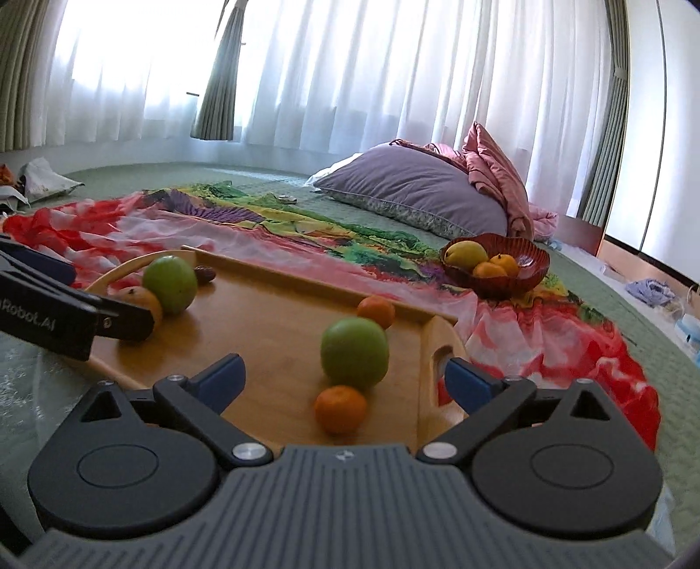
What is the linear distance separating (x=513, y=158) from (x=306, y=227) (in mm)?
1413

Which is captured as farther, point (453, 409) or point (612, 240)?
point (612, 240)

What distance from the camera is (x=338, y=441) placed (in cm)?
20.7

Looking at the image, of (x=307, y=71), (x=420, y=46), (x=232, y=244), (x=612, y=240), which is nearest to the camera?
(x=232, y=244)

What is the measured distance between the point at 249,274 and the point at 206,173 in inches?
45.11

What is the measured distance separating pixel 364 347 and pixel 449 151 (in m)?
1.204

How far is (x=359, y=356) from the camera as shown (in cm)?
23.7

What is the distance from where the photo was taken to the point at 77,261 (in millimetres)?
329

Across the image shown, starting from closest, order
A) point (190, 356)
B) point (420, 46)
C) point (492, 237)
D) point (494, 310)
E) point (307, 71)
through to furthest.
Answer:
point (190, 356)
point (494, 310)
point (492, 237)
point (420, 46)
point (307, 71)

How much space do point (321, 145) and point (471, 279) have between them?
1432 millimetres

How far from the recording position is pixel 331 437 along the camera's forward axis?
209mm

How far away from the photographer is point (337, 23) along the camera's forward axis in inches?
55.79

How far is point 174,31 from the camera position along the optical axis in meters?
1.152

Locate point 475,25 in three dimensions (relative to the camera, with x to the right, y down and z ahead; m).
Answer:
(0.695, -1.358, 1.254)

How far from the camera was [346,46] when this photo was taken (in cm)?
146.6

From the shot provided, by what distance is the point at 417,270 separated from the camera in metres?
0.570

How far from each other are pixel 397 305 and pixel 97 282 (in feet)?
1.115

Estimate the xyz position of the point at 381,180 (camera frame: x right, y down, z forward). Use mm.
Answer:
(117, -323, 1044)

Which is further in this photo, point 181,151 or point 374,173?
point 181,151

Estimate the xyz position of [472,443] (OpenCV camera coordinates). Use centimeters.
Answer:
(2.6, 3.4, 5.8)

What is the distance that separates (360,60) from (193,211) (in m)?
1.387

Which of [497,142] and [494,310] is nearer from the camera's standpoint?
[494,310]

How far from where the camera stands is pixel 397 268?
573 millimetres
